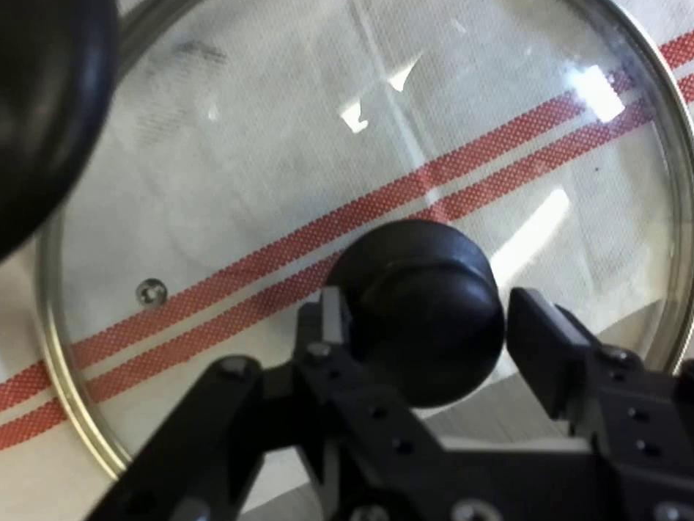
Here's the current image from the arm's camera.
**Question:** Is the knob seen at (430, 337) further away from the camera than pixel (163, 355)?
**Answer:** No.

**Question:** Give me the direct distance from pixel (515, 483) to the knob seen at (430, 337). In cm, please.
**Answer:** 6.8 cm.

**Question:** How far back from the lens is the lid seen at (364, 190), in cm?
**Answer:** 19.6 cm.

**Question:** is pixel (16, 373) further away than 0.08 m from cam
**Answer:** Yes.

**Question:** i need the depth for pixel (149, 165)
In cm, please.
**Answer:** 18.3 cm.

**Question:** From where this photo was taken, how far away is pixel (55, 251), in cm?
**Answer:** 18.4 cm.

